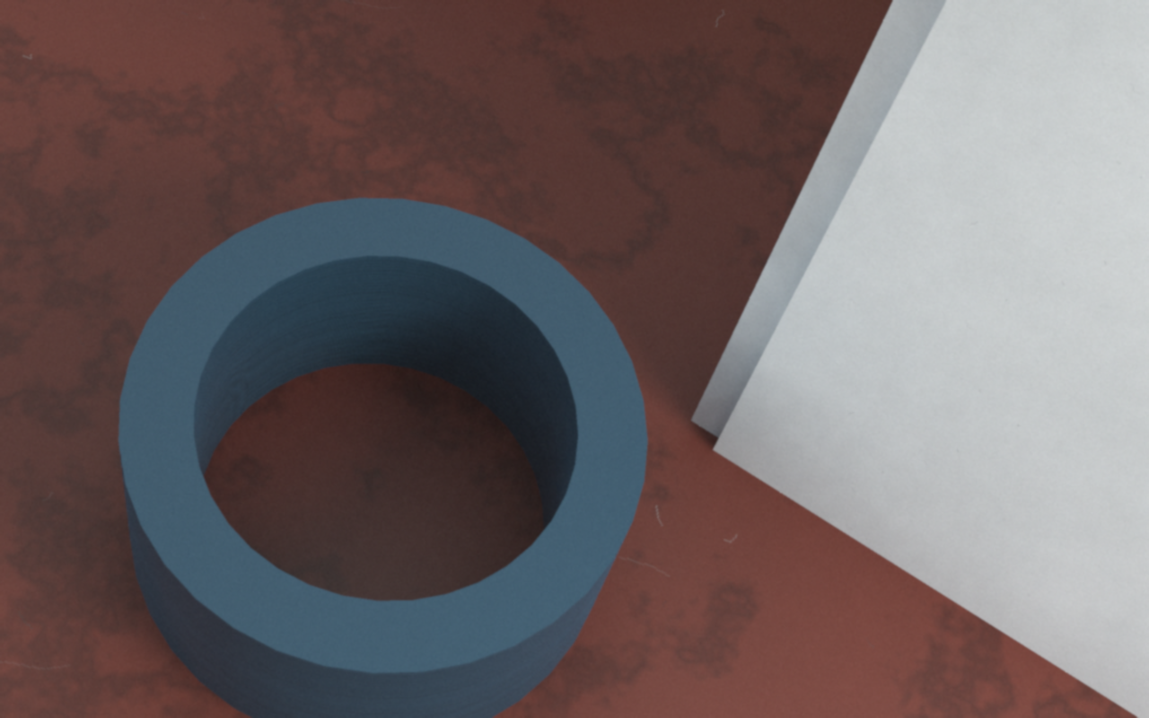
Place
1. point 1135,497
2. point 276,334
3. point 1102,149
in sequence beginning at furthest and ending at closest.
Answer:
point 276,334
point 1135,497
point 1102,149

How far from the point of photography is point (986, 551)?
408 millimetres

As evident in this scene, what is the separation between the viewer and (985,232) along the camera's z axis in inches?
13.07

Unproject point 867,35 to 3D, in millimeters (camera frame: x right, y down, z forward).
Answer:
(78, -86, 505)

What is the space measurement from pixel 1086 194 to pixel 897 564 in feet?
0.47

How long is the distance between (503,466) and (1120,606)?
0.449ft

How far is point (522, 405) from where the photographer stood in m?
0.42

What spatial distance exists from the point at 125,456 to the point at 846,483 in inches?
6.14

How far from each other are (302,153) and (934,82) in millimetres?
194

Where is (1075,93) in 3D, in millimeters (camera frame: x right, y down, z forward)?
(78, -41, 296)

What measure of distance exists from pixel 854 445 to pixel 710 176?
0.10 meters

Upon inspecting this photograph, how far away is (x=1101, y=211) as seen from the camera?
1.025 feet

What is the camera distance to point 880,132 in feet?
1.07

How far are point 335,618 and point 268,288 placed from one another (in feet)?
0.24

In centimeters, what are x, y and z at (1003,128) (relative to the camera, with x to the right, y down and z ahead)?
(7.0, -3.8, 31.1)

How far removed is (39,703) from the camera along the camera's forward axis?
1.272 ft

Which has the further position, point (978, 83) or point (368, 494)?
point (368, 494)

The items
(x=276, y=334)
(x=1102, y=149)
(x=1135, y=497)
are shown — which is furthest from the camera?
(x=276, y=334)

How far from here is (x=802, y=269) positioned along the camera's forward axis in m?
0.38

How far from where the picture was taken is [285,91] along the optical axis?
468 millimetres

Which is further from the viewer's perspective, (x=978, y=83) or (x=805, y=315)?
(x=805, y=315)

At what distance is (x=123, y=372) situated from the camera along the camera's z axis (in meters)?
0.42
